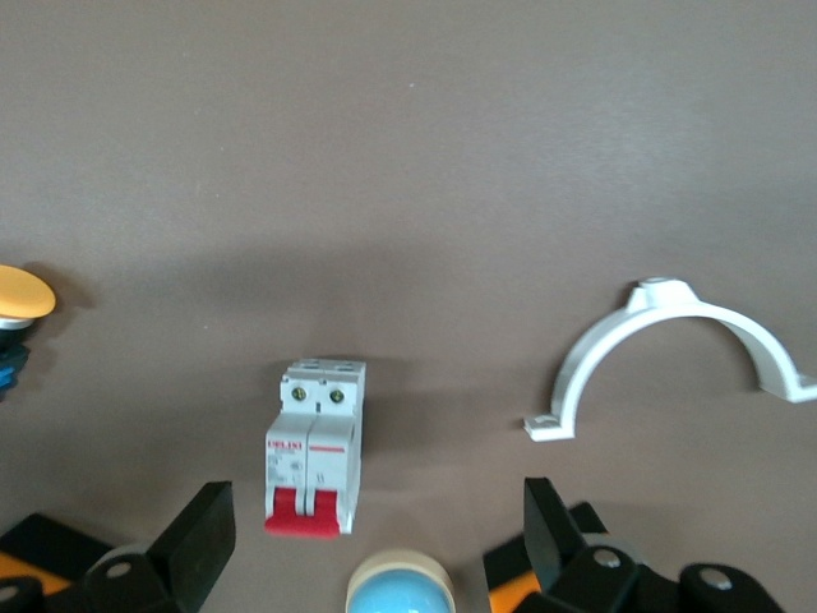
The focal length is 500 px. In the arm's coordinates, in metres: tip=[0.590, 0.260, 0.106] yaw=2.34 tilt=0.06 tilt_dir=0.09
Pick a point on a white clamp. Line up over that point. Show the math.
White clamp: pixel (667, 302)
Going straight down, the gripper lands at: (397, 385)
Gap right in the picture ≈ 0.135 m
Gap up in the picture ≈ 0.047 m
Picture right, in the arm's axes = (cos(yaw), sin(yaw)) = (cos(2.34), sin(2.34)) = (-0.696, 0.718)
Picture up, in the arm's axes = (-sin(yaw), cos(yaw)) = (-0.718, -0.696)
Move = gap right × picture right + gap up × picture up = 0.135 × (-0.696, 0.718) + 0.047 × (-0.718, -0.696) = (-0.128, 0.064) m
New position = tip + move = (0.590, 0.260) + (-0.128, 0.064) = (0.462, 0.324) m
Distance to move = √((-0.128)² + 0.064²) = 0.143 m
Lined up before moving (within 0.02 m)? 0.143 ≥ 0.02, so no
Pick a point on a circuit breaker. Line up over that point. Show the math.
Circuit breaker: pixel (315, 445)
Going straight down, the gripper lands at: (397, 385)
Gap right in the picture ≈ -0.031 m
Gap up in the picture ≈ -0.005 m
Picture right, in the arm's axes = (cos(yaw), sin(yaw)) = (cos(2.34), sin(2.34)) = (-0.696, 0.718)
Picture up, in the arm's axes = (-sin(yaw), cos(yaw)) = (-0.718, -0.696)
Move = gap right × picture right + gap up × picture up = -0.031 × (-0.696, 0.718) + (-0.005) × (-0.718, -0.696) = (0.025, -0.019) m
New position = tip + move = (0.590, 0.260) + (0.025, -0.019) = (0.615, 0.241) m
Distance to move = √(0.025² + (-0.019)²) = 0.031 m
Lined up before moving (within 0.02 m)? 0.031 ≥ 0.02, so no
